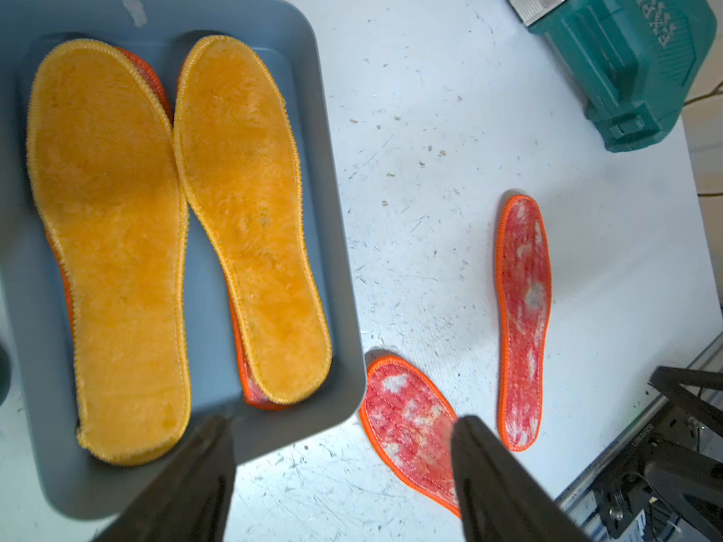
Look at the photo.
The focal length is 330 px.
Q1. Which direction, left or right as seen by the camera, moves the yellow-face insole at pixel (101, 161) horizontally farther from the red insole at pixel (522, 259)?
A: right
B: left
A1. B

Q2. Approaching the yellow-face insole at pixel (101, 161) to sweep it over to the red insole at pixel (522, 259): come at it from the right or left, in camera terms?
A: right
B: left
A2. B

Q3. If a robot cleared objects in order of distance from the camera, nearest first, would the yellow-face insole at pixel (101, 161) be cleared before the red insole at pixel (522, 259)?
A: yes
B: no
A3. A

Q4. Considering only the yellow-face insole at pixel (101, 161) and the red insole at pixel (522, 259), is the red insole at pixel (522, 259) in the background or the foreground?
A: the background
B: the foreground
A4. A

